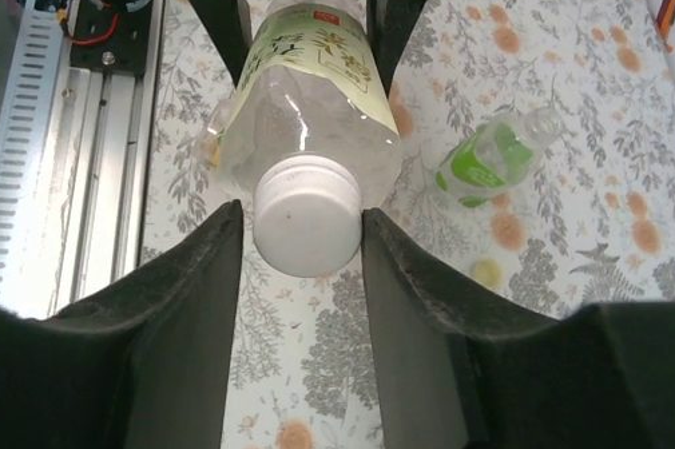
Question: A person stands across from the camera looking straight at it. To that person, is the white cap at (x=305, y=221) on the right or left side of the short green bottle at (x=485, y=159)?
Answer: right

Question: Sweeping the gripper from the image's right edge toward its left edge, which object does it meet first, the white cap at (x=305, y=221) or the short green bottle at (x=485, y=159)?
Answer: the short green bottle

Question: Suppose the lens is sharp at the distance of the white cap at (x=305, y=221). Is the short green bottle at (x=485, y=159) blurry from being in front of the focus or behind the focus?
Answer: behind the focus

